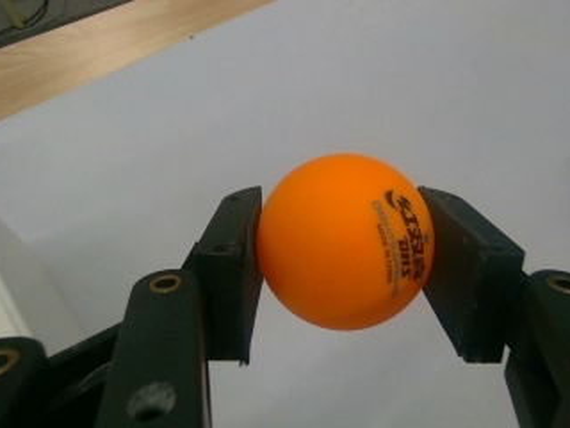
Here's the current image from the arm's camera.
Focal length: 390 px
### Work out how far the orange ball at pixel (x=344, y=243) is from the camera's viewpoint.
It's 8.0 centimetres away.

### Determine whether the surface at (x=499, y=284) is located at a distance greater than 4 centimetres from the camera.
yep

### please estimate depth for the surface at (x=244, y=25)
Maybe 34.9 centimetres.

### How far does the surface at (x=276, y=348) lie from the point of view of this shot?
Approximately 21.8 centimetres.

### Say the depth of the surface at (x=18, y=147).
Roughly 27.5 centimetres from the viewpoint.

